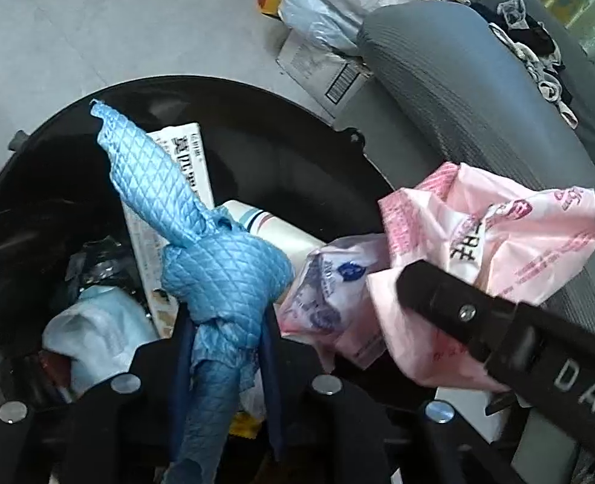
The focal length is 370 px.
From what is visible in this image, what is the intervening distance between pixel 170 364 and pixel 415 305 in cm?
8.9

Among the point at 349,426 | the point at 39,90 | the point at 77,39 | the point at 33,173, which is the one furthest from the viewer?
the point at 77,39

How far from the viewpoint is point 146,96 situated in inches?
6.58

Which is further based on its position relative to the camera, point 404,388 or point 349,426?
point 404,388

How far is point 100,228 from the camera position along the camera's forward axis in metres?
0.24

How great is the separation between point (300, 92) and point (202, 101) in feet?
2.58

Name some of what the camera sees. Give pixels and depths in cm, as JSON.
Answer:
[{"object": "black bin", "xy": [46, 172], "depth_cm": 14.0}]

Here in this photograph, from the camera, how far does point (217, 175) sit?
23.4cm

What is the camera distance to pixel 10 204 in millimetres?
116

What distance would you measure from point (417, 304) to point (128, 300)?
0.16 metres

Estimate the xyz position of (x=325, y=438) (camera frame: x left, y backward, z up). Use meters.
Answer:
(-0.007, -0.068, -0.040)

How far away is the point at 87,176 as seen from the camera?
179mm

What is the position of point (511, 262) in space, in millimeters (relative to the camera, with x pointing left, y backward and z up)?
(-85, -128, -9)

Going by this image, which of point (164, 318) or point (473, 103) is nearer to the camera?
point (164, 318)

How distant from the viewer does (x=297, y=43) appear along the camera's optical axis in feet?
2.77

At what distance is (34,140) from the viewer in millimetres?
120

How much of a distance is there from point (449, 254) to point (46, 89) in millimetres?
763

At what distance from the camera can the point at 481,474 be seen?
0.06m
